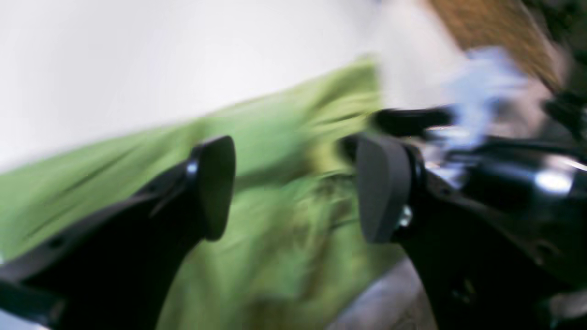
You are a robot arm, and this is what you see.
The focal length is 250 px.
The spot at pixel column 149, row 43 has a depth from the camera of 20.0 cm.
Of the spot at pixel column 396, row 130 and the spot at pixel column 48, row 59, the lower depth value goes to the spot at pixel column 48, row 59.
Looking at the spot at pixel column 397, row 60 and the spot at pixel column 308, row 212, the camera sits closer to the spot at pixel column 308, row 212.
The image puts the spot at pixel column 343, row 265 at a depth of 21.0 cm.
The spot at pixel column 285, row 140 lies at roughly 22.1 cm from the camera.
